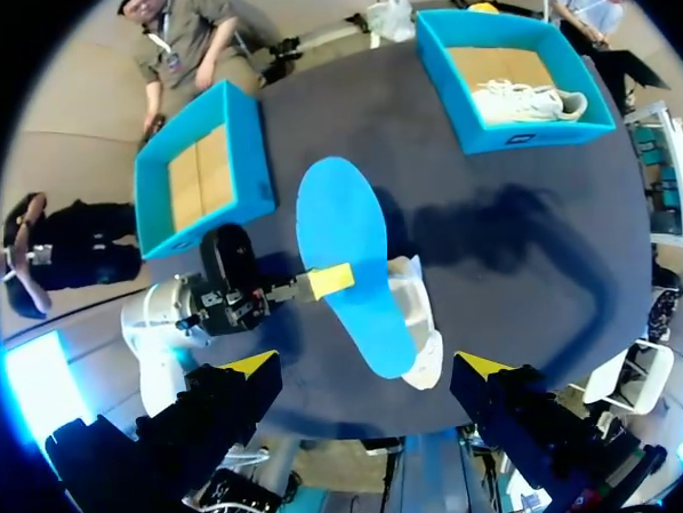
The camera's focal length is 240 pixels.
### what is distance of the point at column 250, row 179 to the camera
Use meters. Digits only.
0.426

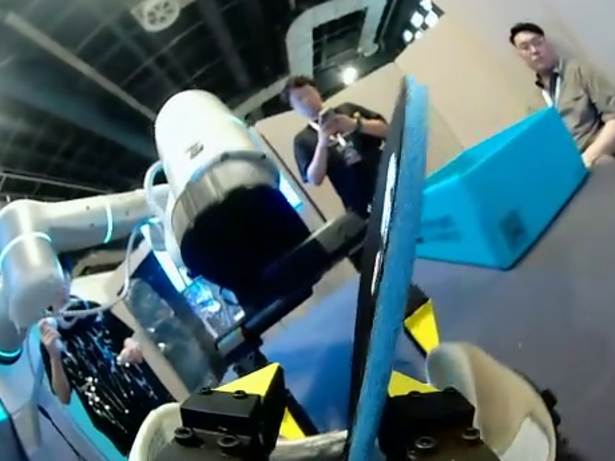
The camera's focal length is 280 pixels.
### what is distance of the point at column 334, row 55 to the camera
Use meters. Digits only.
5.004

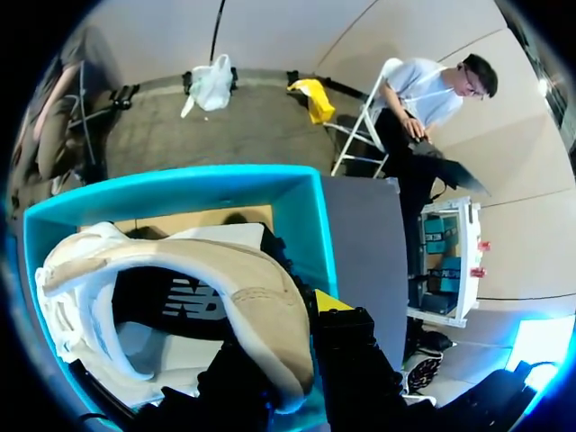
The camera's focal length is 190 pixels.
### what is distance of the point at column 421, row 264 to the camera
Use meters. Digits only.
1.112

